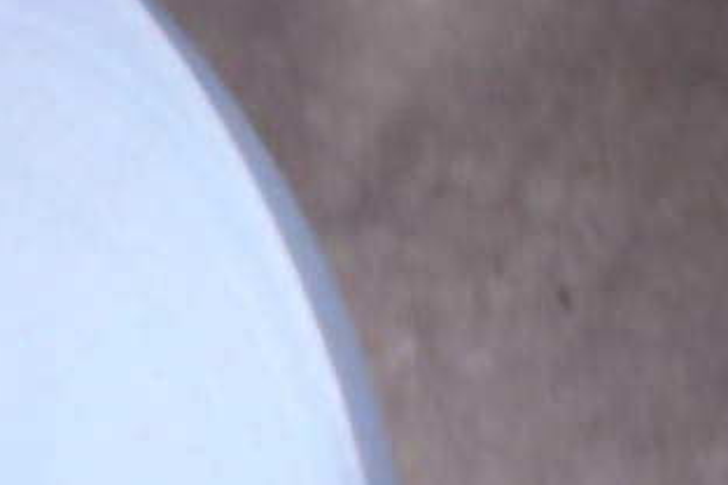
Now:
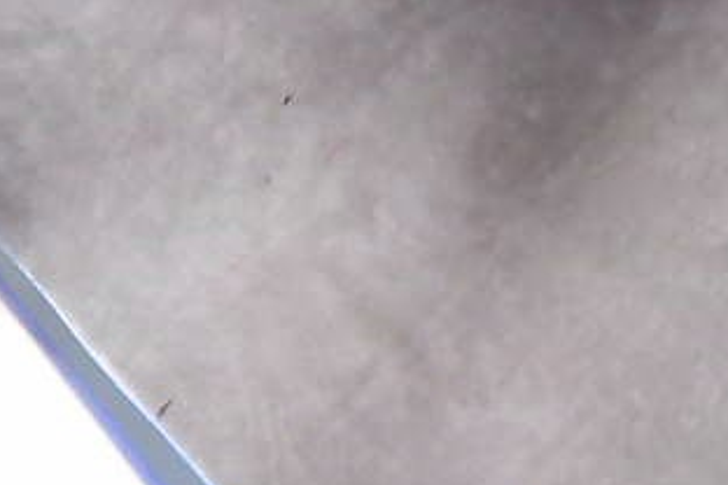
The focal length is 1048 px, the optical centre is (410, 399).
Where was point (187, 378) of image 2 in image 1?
out of view
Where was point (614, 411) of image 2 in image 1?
out of view
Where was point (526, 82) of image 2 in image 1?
hidden
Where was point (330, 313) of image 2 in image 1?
out of view
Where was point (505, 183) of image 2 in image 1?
hidden
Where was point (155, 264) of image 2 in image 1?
out of view
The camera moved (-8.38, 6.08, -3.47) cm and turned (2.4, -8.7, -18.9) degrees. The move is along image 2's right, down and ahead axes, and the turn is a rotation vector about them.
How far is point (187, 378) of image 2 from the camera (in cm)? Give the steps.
Same point in image 1: out of view, so can't triangulate
Depth by eye ≈ 48.1 cm
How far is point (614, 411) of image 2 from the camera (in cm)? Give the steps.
Same point in image 1: out of view, so can't triangulate
Depth by eye ≈ 39.7 cm
